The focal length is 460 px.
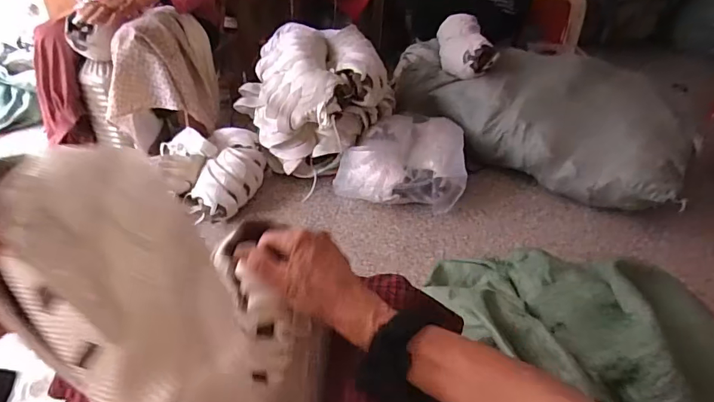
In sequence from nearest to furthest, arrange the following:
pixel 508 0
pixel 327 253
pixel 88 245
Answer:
1. pixel 88 245
2. pixel 327 253
3. pixel 508 0

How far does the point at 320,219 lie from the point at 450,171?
0.376 m

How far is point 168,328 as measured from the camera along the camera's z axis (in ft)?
0.836

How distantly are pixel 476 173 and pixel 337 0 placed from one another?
1.016 metres

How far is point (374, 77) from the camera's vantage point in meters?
1.238

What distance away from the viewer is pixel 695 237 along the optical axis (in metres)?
1.158

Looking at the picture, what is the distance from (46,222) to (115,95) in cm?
108.8

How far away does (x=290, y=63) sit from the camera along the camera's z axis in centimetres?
124.5

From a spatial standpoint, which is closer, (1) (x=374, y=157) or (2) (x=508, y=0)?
(1) (x=374, y=157)

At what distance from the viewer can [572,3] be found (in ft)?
6.207

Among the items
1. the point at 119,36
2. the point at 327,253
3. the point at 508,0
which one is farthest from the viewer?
the point at 508,0

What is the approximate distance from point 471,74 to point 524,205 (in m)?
0.426

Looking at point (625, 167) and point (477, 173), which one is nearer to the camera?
point (625, 167)

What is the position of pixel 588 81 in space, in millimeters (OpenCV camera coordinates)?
(684, -354, 1365)

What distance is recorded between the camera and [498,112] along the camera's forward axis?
136.2 cm

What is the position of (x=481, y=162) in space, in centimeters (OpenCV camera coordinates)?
(37.8, -11.6, 139.7)

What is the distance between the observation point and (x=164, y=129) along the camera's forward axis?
4.731 ft

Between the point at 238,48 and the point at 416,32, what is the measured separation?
67.2cm

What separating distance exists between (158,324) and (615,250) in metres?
1.206

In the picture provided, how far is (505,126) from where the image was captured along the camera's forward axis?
52.55 inches

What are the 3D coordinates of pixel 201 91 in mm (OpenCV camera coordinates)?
(-461, -322, 1356)

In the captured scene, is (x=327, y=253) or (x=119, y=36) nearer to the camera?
(x=327, y=253)

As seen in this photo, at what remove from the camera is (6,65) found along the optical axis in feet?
5.288
